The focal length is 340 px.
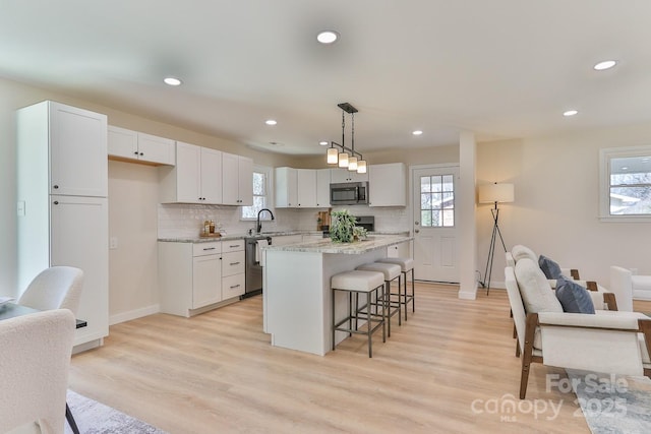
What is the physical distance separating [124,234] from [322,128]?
110 inches

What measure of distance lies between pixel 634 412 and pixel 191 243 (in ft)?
13.5

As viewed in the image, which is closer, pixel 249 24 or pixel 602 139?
pixel 249 24

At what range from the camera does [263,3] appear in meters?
1.95

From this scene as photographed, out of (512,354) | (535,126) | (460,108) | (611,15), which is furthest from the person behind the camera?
(535,126)

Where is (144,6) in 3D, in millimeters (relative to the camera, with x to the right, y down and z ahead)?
(-1039, -1211, 1968)

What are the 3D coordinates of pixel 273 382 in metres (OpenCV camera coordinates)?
(-0.38, 1.19, 2.46)

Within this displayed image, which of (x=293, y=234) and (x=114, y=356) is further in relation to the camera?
(x=293, y=234)

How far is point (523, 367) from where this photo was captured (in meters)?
2.19

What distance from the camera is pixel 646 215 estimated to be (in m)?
4.66

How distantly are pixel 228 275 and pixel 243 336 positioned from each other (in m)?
1.37

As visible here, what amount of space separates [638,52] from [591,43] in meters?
0.51

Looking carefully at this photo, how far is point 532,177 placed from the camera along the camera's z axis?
17.4 ft

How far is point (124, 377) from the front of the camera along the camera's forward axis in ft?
8.35

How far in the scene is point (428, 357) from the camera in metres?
2.87

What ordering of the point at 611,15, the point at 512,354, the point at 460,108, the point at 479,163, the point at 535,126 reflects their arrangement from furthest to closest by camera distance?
the point at 479,163 > the point at 535,126 > the point at 460,108 > the point at 512,354 > the point at 611,15

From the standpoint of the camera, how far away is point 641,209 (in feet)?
15.4

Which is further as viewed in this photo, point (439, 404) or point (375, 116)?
point (375, 116)

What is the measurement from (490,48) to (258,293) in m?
4.33

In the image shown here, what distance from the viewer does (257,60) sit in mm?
2666

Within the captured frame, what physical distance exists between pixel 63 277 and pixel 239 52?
6.11 feet

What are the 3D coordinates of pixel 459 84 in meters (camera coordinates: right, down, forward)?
(1.24, -1.23, 3.18)

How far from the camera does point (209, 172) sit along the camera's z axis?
4691 mm
